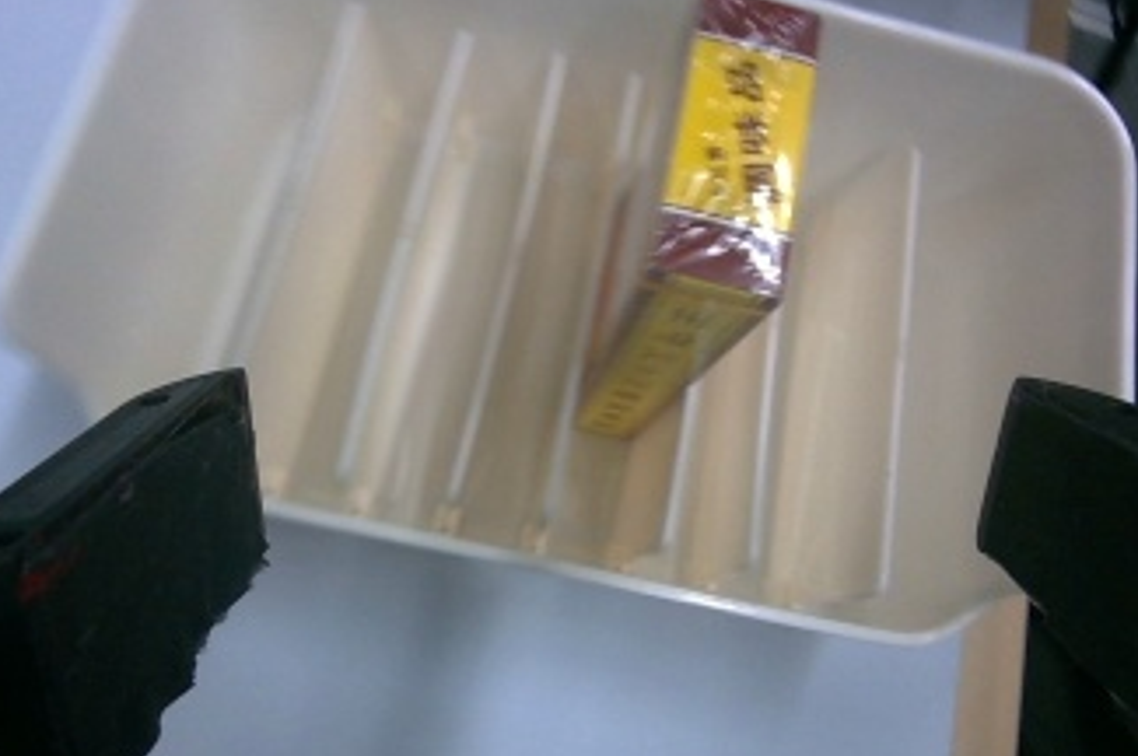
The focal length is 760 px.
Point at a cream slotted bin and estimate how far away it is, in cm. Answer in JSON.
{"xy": [1034, 271], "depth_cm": 20.0}
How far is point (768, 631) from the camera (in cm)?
23.6
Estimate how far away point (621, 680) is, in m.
0.227
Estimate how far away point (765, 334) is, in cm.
25.4
